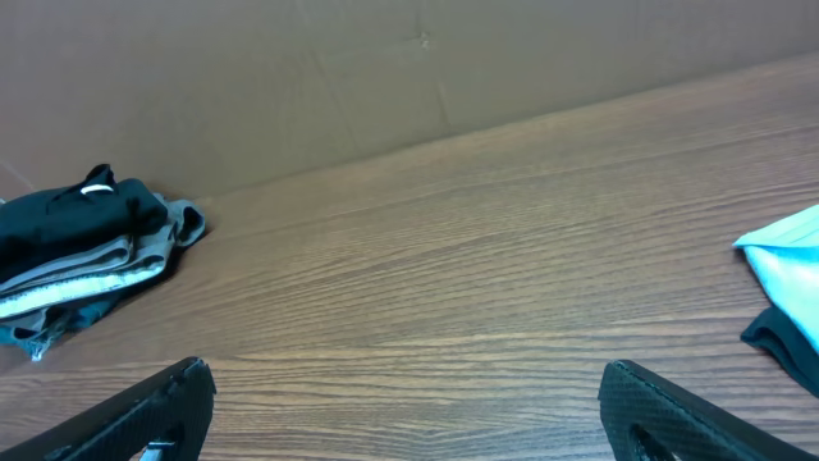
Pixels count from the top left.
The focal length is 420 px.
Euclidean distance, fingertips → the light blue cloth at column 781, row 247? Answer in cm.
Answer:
Around 30 centimetres, I'd say.
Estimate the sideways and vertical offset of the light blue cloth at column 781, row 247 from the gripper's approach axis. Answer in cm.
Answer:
It's 24 centimetres to the right and 5 centimetres down.
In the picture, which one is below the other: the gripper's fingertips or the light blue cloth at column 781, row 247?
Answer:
In the picture, the gripper's fingertips are below the light blue cloth at column 781, row 247.
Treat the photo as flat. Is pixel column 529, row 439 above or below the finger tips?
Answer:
Pixel column 529, row 439 appears below the finger tips in the photo.
